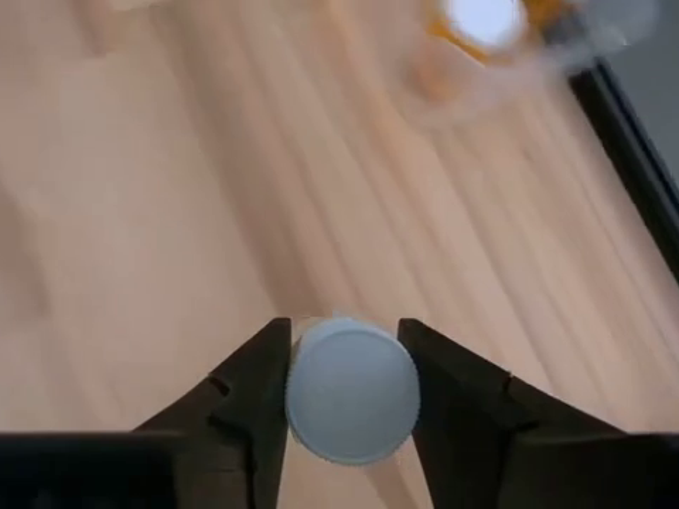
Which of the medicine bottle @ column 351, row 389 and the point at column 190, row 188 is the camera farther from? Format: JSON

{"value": "point at column 190, row 188"}

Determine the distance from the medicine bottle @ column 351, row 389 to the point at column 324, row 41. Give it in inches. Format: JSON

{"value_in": 11.2}

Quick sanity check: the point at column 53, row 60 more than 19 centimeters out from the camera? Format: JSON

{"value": true}

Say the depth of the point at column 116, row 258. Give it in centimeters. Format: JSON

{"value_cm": 24.9}

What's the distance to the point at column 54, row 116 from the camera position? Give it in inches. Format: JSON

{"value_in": 10.1}

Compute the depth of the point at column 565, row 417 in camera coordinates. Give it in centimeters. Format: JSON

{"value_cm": 6.3}

